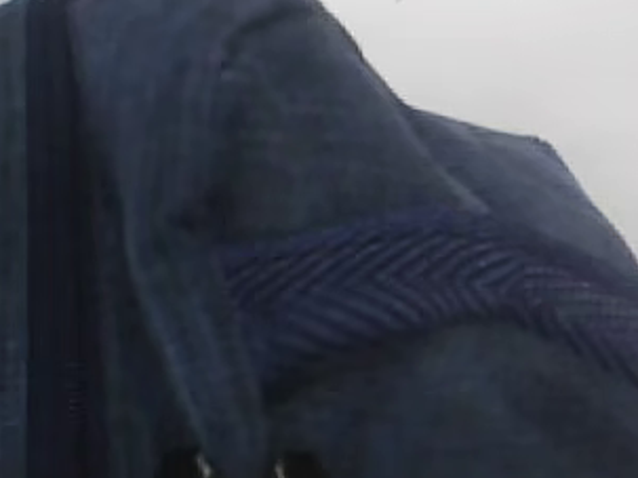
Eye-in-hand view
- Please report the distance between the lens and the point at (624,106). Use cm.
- 26.6 centimetres.
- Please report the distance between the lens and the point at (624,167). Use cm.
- 26.2 centimetres.
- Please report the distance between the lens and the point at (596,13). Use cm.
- 27.6 centimetres.
